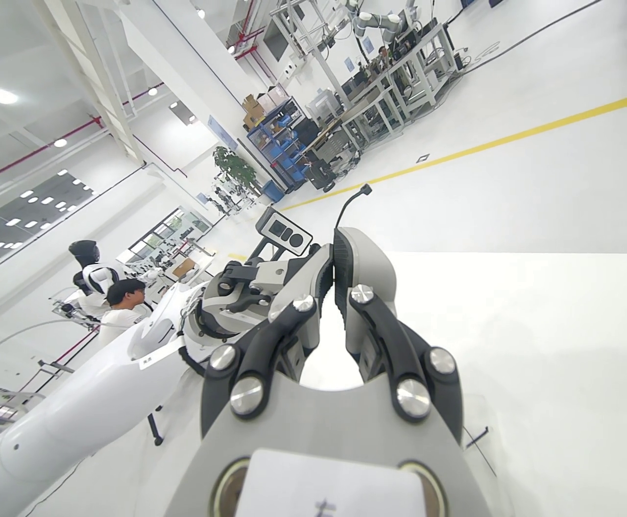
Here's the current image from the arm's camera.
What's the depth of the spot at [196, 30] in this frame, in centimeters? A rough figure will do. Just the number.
424
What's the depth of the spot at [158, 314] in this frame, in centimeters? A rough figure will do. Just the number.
26
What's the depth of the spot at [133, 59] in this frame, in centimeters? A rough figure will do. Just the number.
476
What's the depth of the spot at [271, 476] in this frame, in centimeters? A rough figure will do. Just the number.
4
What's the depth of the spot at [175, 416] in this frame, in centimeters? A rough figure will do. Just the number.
189
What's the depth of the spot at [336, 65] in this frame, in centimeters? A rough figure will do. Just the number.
403
